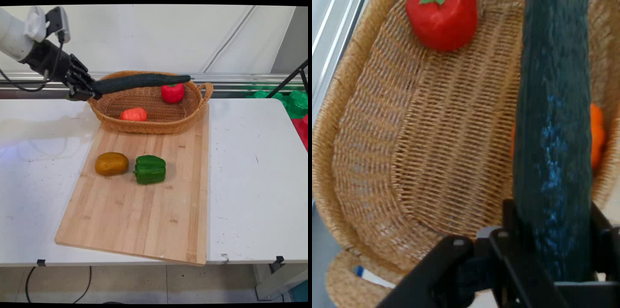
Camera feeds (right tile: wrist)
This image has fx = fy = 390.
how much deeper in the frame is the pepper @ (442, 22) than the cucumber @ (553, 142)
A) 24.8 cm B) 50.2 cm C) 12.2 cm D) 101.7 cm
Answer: A
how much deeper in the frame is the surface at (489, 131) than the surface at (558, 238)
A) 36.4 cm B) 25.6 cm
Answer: B
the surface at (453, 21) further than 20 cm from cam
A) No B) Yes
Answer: B
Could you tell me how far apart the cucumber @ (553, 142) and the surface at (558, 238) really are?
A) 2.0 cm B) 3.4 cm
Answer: B
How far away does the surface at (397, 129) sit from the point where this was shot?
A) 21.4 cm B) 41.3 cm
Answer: B
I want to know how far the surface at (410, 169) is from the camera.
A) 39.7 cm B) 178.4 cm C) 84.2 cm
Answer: A
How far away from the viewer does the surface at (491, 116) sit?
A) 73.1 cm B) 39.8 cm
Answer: B
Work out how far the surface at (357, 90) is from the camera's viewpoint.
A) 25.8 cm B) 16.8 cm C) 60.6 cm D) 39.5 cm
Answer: D
